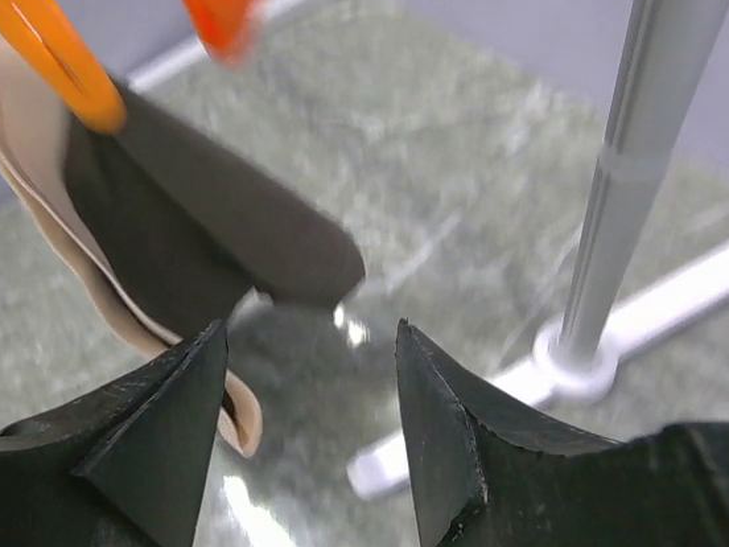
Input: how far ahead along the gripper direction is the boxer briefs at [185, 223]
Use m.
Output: About 0.107 metres, forward only.
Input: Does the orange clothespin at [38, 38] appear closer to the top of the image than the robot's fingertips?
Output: Yes.
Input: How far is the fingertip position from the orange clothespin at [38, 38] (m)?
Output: approx 0.126 metres
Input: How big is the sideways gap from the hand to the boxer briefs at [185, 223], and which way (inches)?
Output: About 2.7 inches left, I think.
